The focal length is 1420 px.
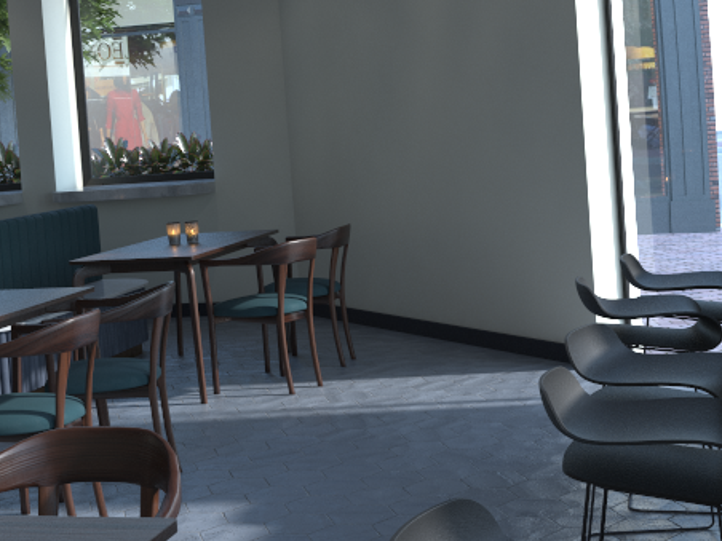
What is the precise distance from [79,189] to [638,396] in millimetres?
7855

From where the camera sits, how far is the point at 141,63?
36.0 feet

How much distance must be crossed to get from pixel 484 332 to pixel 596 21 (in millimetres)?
1982

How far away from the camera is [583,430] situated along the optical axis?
9.53 feet

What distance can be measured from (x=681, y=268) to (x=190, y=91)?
491 centimetres

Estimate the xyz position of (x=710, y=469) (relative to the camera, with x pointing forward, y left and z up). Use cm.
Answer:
(283, -68, -39)

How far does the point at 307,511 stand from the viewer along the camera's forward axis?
16.9 feet

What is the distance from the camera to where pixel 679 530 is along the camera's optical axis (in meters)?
4.68

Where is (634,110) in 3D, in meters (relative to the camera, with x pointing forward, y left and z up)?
(7.34, -1.41, 0.83)

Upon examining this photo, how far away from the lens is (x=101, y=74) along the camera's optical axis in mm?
11063

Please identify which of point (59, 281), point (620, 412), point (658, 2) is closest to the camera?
point (620, 412)

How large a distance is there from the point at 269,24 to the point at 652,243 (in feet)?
12.8

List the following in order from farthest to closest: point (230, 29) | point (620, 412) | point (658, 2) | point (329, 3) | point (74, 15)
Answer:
1. point (74, 15)
2. point (230, 29)
3. point (329, 3)
4. point (658, 2)
5. point (620, 412)

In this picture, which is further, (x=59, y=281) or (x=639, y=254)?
(x=59, y=281)

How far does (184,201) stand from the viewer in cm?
1048

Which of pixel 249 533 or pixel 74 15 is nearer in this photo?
pixel 249 533

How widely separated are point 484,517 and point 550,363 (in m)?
5.71

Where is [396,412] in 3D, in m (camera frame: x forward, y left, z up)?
(6.74, -0.17, -0.66)

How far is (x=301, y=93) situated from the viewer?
9982mm

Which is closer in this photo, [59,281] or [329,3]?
[59,281]

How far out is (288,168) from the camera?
10.3 m

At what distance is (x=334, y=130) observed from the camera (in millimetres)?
9631

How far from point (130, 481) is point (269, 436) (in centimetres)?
346
